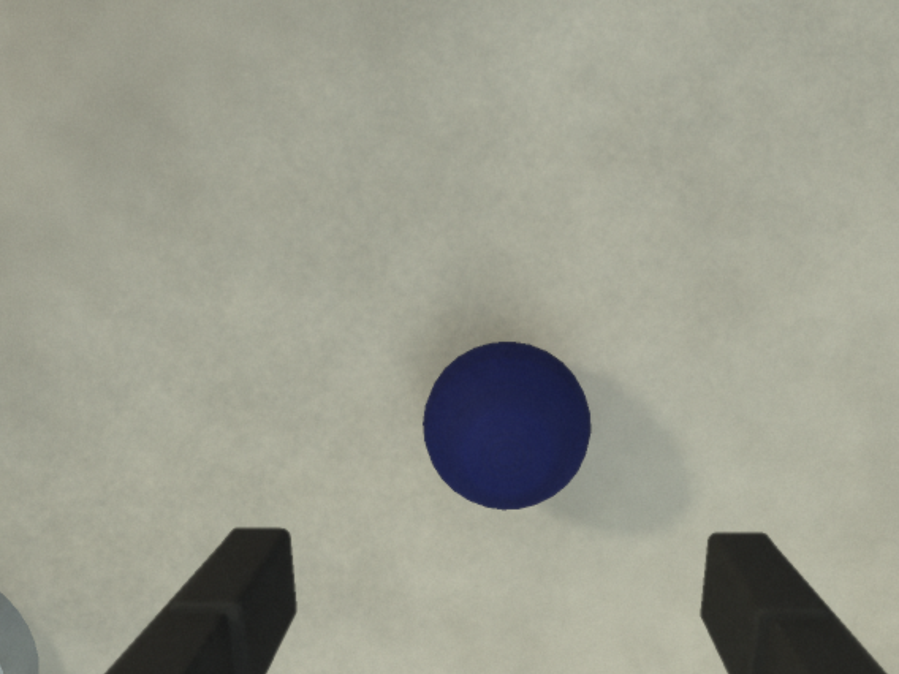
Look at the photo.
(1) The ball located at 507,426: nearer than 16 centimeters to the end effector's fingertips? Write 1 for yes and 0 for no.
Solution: 1
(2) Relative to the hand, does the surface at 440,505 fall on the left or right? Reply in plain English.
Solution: Relative to the end effector, the surface at 440,505 falls on the left.
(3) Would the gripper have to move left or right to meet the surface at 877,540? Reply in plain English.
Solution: With respect to the fingers, the surface at 877,540 is located on the right.
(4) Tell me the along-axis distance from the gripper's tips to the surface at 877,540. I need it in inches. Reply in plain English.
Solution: The forward distance from the fingertips along the gripper's axis to the surface at 877,540 is 4.8 inches.
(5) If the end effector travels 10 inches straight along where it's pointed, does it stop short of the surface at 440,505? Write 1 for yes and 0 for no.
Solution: 0
